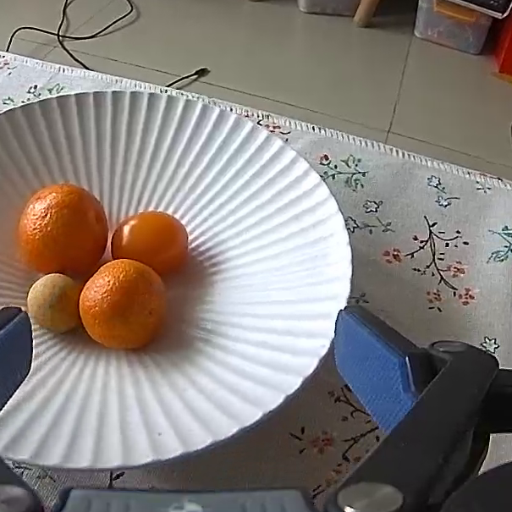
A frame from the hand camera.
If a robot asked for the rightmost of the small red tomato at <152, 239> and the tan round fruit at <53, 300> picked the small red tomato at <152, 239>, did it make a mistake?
no
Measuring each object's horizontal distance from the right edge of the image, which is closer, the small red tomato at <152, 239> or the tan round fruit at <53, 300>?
the small red tomato
